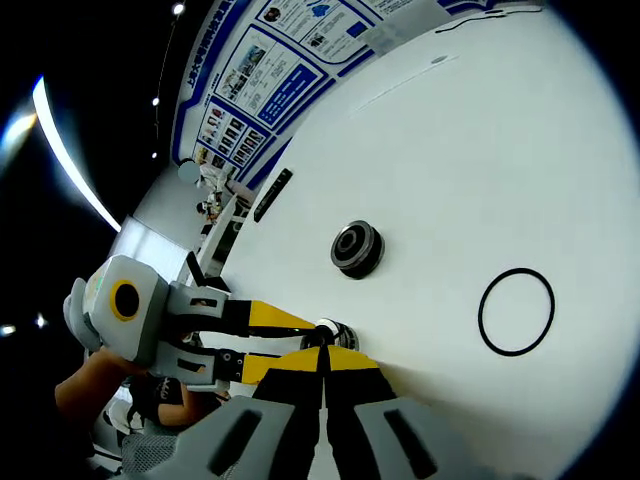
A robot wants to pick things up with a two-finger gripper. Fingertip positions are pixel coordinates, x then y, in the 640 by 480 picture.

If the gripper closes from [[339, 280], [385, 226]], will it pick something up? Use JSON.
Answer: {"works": true}

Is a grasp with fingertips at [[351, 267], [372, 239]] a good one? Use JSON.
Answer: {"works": false, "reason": "too_narrow"}

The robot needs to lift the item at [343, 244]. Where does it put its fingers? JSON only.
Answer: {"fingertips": [[336, 284], [383, 219]]}

